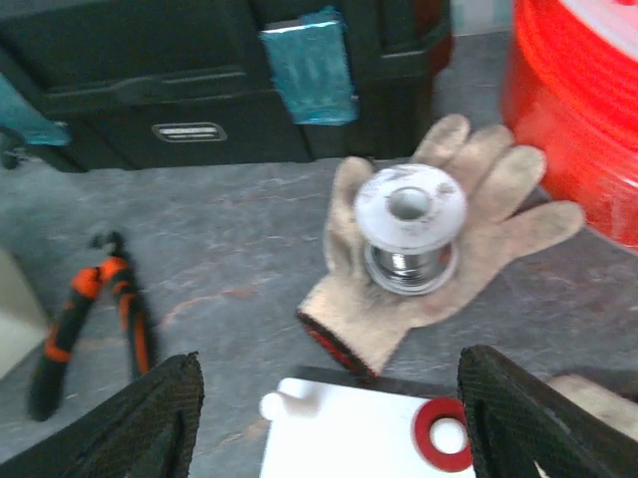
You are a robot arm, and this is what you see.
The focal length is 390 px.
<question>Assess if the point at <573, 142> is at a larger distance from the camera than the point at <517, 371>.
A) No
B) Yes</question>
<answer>B</answer>
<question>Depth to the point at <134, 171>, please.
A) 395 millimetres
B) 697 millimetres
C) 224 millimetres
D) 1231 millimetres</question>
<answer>A</answer>
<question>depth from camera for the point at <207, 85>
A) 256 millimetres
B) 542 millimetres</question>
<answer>A</answer>
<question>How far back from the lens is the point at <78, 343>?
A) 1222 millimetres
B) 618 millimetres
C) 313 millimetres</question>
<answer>C</answer>
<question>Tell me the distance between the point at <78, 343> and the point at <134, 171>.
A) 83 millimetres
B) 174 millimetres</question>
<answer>B</answer>
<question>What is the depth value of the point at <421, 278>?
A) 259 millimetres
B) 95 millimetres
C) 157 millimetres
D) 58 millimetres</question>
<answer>A</answer>
